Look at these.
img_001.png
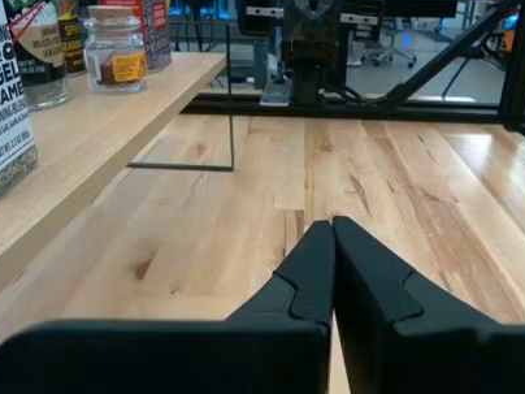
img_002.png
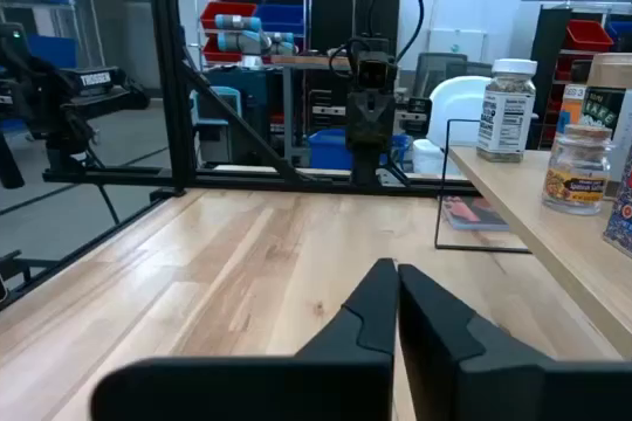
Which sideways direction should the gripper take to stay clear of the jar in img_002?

left

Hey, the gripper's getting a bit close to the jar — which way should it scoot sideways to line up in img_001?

left

